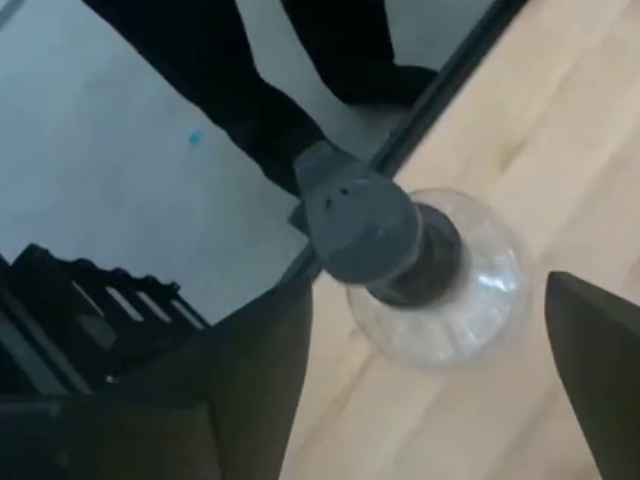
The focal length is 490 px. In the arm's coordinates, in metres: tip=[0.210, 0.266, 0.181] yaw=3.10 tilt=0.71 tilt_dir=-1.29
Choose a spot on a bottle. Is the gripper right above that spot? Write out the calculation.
Bottle: pixel (427, 275)
Where the gripper would land: (460, 316)
Error right in the image ≈ -0.004 m
Error up in the image ≈ 0.008 m
Image right, in the arm's axes = (cos(yaw), sin(yaw)) = (cos(3.10), sin(3.10)) = (-0.999, 0.042)
Image up, in the arm's axes = (-sin(yaw), cos(yaw)) = (-0.042, -0.999)
Move = error right × image right + error up × image up = -0.004 × (-0.999, 0.042) + 0.008 × (-0.042, -0.999) = (0.004, -0.008) m
Target = tip + move = (0.210, 0.266) + (0.004, -0.008) = (0.214, 0.258) m
Distance to move = √(0.004² + (-0.008)²) = 0.009 m
Lined up (within 0.02 m)? 0.009 < 0.02, so yes
